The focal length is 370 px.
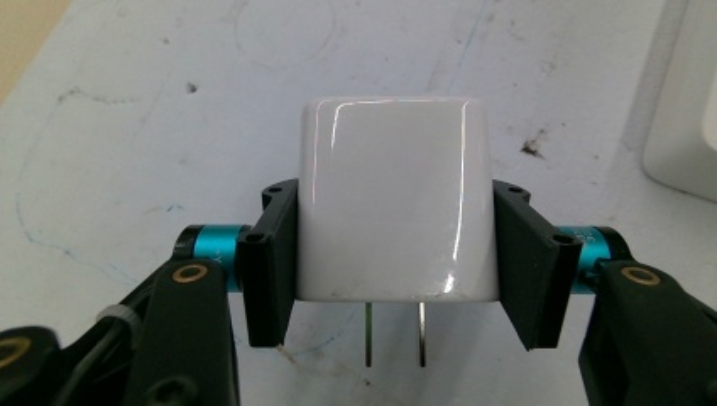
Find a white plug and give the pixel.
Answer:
(396, 203)

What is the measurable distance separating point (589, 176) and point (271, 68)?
0.15m

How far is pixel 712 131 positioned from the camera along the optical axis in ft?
0.38

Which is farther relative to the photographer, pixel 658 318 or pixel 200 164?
pixel 200 164

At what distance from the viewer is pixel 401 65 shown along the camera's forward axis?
16.6cm

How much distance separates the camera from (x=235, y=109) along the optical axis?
0.17 meters

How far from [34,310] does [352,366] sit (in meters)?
0.14

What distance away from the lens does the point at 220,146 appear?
0.17 metres

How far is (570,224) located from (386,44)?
0.362ft

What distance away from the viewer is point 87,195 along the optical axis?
167 mm

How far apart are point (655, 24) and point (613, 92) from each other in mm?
38

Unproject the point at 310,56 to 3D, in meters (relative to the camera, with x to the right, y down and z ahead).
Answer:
(-0.022, -0.069, 0.172)

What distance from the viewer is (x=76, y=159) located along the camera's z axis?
17.3cm

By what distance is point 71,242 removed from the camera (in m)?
0.16

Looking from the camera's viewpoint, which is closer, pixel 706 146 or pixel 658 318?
pixel 658 318

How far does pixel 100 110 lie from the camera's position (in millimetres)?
179

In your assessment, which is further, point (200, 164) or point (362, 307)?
point (200, 164)

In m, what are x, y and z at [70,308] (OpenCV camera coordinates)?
(-0.121, 0.045, 0.153)
